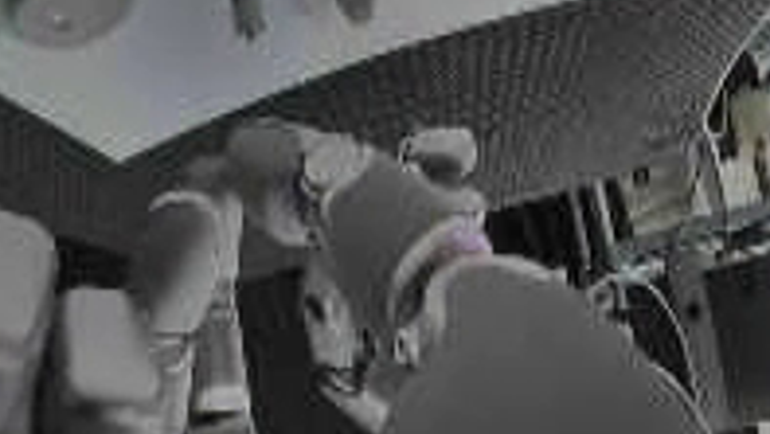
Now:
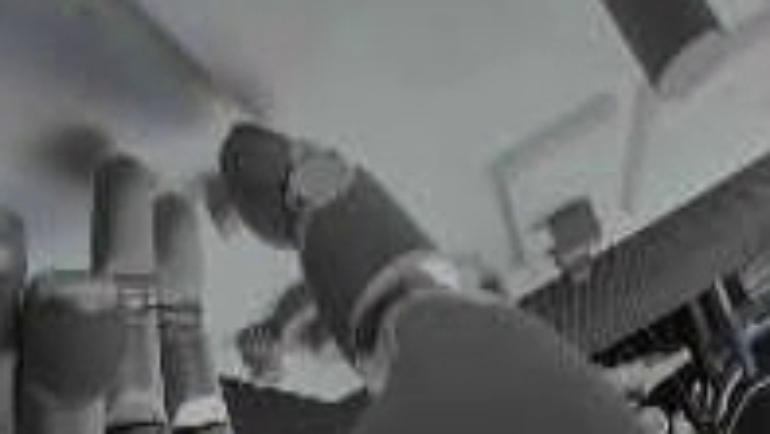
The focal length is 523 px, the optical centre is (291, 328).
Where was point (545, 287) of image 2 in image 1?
[356, 68]
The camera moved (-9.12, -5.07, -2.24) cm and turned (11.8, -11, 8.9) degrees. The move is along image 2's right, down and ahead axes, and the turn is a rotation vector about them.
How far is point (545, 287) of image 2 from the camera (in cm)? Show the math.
Same point in image 1: (356, 68)
Lens distortion: too large to triangulate
Depth by eye ≈ 33.8 cm
